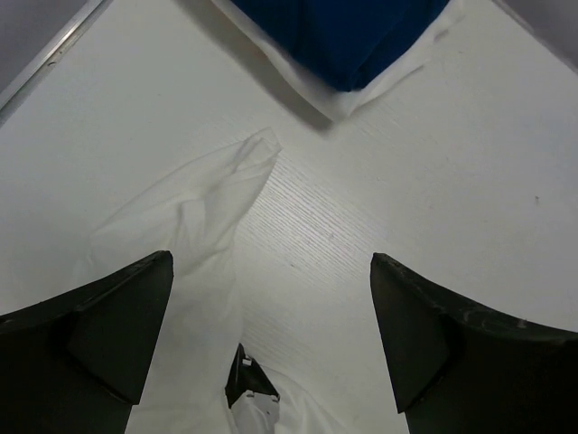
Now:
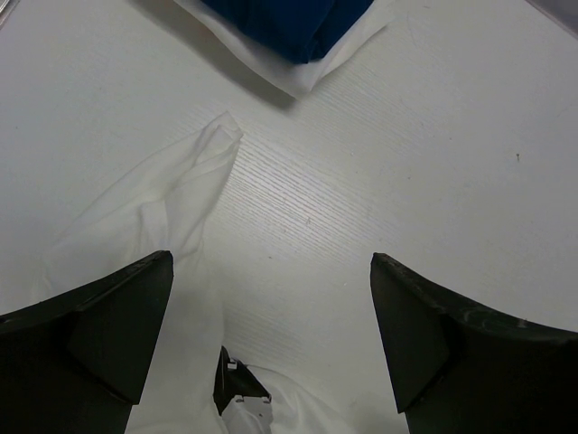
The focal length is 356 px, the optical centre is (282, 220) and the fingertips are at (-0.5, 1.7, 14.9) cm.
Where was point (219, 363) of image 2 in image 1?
[235, 359]
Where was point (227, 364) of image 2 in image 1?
[242, 360]
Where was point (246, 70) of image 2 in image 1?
[292, 92]
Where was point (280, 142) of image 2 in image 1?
[315, 161]
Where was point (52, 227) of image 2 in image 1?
[101, 212]
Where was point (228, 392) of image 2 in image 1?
[239, 386]
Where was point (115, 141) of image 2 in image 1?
[167, 142]
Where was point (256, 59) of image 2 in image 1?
[302, 83]
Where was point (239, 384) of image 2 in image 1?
[251, 380]
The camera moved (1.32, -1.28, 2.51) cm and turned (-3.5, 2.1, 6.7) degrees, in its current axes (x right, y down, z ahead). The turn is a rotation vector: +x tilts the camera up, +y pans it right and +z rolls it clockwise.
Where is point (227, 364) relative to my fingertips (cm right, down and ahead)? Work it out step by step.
In image 1: (242, 360)
Lens distortion: small
Without the rotation = (242, 360) rotated by (3.5, -2.1, -6.7) degrees = (245, 340)
Disparity in y = 340 - 364 = -24 px
Pixels from centre = 340 - 220 = 120 px
Depth = (focal length · move down - pixels from centre · move ahead) / disparity = (356 · (-1.28) - 120 · 2.51) / (-24) = (-455.68 - 301.2) / (-24) = -756.88 / (-24) = 31.5 cm
Right of the camera ≈ -4.9 cm
Down from the camera ≈ 12.9 cm
Offset = (right, down, depth) - fingertips = (-4.9, 12.9, 31.5) - (-0.5, 1.7, 14.9) = (-4.4, 11.2, 16.6) cm
Between the fingers? no
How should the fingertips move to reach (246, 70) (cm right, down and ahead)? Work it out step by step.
In image 1: (292, 92)
Lens distortion: small, but there's too little parallax to triangulate reliably
Depth by eye ≈ 34.3 cm
Right of the camera ≈ -3.5 cm
Down from the camera ≈ -14.6 cm
Offset = (right, down, depth) - fingertips = (-3.5, -14.6, 34.3) - (-0.5, 1.7, 14.9) = (-3.0, -16.3, 19.4) cm
Between the fingers? no
